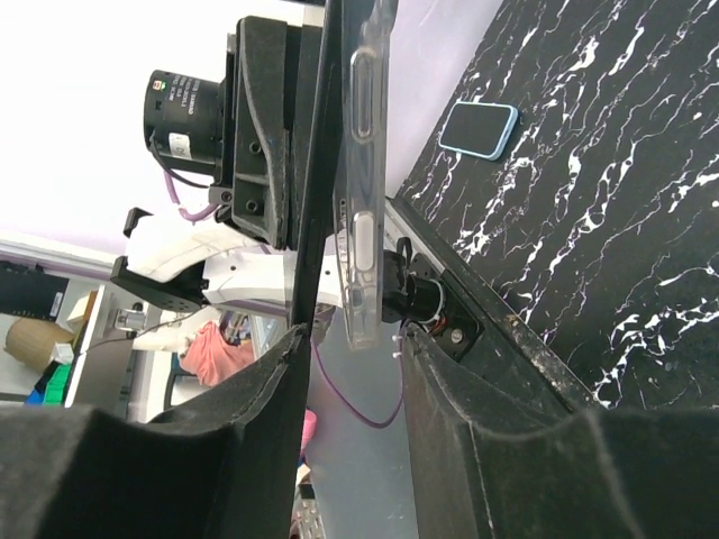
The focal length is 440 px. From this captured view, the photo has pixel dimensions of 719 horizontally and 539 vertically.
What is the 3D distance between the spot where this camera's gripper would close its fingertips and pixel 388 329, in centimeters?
60.0

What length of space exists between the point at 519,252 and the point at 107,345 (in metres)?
0.84

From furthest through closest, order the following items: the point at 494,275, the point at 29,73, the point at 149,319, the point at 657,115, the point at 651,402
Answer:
the point at 149,319, the point at 29,73, the point at 494,275, the point at 657,115, the point at 651,402

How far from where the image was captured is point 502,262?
0.56 m

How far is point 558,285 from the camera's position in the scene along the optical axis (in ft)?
1.57

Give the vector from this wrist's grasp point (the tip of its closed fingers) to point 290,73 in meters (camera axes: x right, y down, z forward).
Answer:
(-0.033, -0.118, 0.065)

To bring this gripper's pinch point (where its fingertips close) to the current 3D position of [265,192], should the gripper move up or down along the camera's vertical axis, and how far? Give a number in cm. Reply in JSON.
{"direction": "up", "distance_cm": 6.2}

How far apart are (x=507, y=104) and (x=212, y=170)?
1.458ft

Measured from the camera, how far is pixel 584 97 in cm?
50.9

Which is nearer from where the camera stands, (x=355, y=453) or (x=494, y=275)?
(x=494, y=275)

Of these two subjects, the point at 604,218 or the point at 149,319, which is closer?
the point at 604,218

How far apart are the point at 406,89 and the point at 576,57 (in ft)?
1.00

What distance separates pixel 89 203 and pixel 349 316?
0.74 m

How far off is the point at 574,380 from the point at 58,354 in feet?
9.86

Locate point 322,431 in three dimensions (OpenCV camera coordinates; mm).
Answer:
(-72, 305, 851)

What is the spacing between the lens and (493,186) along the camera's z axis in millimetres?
607

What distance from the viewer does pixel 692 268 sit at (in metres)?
0.37

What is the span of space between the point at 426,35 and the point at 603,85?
34.7 centimetres

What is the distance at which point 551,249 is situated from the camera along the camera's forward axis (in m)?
0.50

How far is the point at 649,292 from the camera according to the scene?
0.40 metres

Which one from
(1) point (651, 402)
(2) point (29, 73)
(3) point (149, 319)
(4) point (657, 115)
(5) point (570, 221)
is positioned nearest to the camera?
(1) point (651, 402)

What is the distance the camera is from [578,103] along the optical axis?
20.26 inches

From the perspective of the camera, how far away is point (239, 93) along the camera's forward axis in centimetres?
21.8

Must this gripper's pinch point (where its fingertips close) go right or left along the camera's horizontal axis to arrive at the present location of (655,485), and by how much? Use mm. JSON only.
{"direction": "right", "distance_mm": 23}

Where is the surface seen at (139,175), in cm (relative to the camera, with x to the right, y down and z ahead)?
(-36.3, -16.2, 72.1)

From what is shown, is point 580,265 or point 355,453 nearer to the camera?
point 580,265

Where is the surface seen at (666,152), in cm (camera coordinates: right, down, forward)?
(29.0, -11.5, 41.2)
